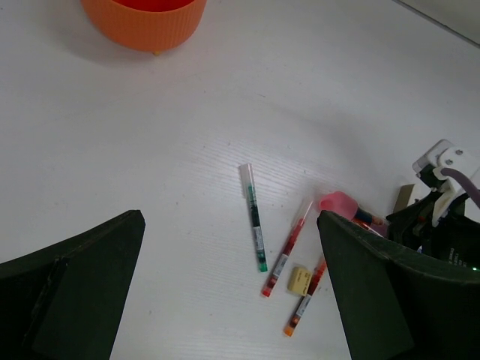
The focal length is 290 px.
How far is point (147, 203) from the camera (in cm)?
34.8
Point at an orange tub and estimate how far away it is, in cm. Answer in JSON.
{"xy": [154, 26], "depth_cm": 29.7}
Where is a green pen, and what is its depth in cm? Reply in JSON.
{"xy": [245, 169], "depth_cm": 39.1}
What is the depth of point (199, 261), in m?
0.358
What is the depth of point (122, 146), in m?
0.348
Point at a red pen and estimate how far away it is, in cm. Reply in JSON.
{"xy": [301, 217], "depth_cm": 40.6}
